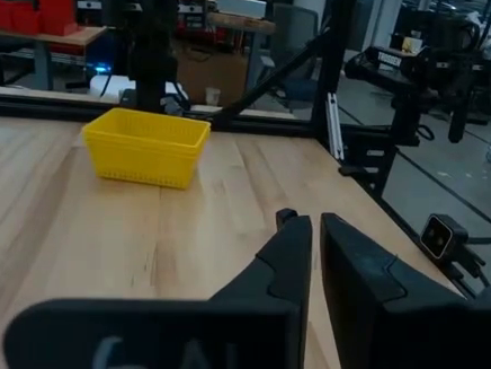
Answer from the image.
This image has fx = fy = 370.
the yellow basket at [145, 145] offset from gripper (L/R): left 0.20 m
TCP approach offset of the yellow basket at [145, 145]: 0.37 m
